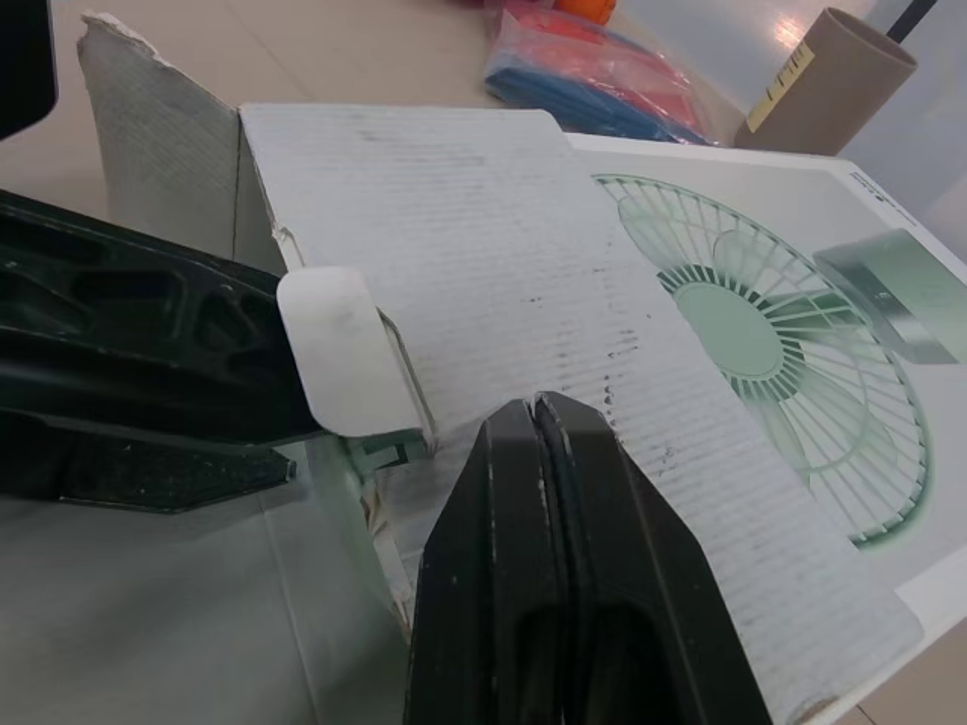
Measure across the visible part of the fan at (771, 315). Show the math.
Physical span: about 9.9 cm
Edges: (679, 187), (913, 510)
Apparent span = sqrt((913 - 679)^2 + (510 - 187)^2) = 399 px
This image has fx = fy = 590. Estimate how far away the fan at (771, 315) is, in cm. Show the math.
Depth = focal length * physical span / apparent span = 590 * 9.9 / 399 = 14.6 cm
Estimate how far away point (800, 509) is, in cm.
10.9
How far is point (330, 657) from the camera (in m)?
0.143
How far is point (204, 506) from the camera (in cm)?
15.3
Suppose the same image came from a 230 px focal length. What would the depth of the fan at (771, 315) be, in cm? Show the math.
Depth = focal length * physical span / apparent span = 230 * 9.9 / 399 = 5.7 cm
